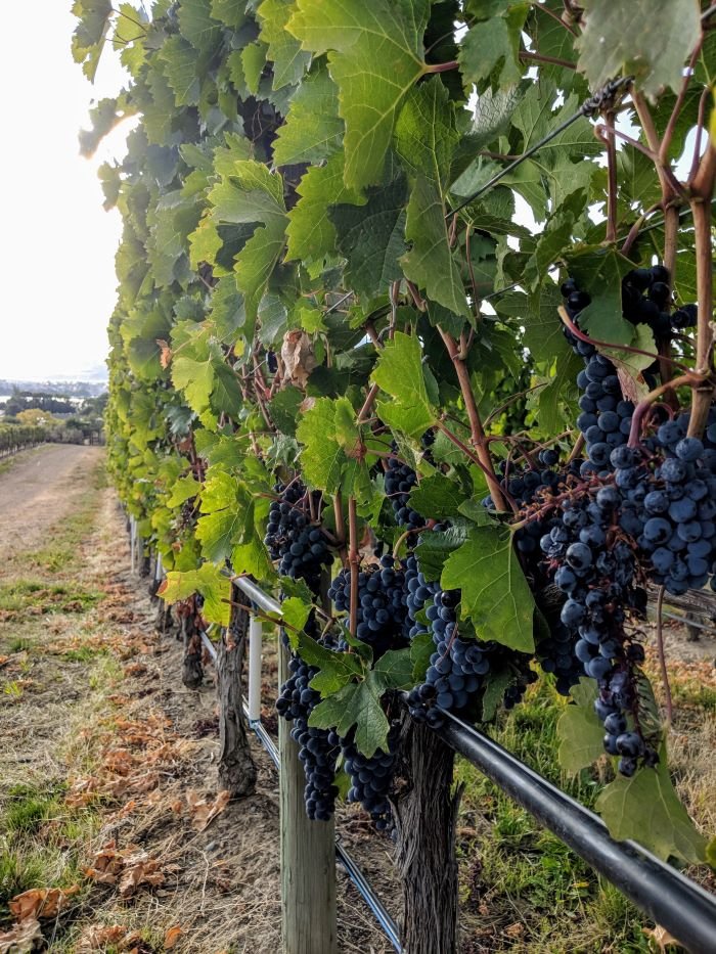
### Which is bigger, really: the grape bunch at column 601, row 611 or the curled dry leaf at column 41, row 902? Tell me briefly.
I think the grape bunch.

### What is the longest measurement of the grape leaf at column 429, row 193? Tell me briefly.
About 15.3 centimetres, I think.

